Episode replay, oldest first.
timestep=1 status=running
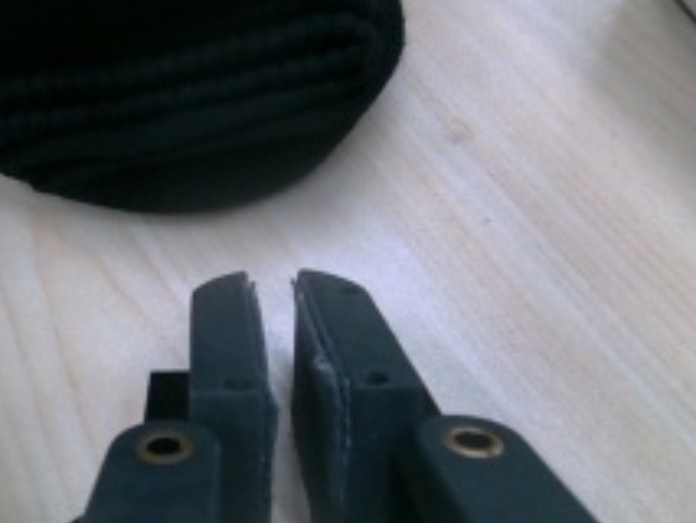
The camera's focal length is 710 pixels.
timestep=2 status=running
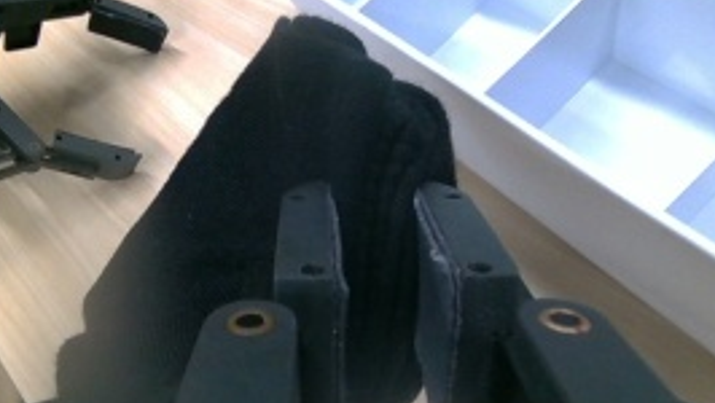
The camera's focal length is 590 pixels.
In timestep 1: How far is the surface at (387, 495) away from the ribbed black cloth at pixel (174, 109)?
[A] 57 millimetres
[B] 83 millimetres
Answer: [B] 83 millimetres
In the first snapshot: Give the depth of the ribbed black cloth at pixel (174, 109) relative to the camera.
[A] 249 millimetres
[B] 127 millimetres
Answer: [B] 127 millimetres
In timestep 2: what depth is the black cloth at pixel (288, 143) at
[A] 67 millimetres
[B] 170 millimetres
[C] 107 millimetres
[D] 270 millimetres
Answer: [C] 107 millimetres
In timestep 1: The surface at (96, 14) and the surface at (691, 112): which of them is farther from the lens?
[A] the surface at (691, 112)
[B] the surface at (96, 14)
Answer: [A] the surface at (691, 112)
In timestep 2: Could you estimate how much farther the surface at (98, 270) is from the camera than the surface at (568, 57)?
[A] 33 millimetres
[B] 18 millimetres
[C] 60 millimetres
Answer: [C] 60 millimetres
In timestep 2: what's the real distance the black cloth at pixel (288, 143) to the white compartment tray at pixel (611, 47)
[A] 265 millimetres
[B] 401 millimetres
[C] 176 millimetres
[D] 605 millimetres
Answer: [C] 176 millimetres
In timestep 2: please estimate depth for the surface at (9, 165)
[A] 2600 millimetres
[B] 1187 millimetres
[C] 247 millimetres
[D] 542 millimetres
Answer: [C] 247 millimetres
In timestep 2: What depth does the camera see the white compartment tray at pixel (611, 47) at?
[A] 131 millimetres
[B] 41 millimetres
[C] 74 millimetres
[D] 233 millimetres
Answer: [D] 233 millimetres
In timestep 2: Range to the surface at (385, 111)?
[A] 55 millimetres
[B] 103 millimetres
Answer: [B] 103 millimetres
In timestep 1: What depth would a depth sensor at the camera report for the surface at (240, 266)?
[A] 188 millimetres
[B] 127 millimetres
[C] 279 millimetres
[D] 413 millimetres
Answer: [B] 127 millimetres
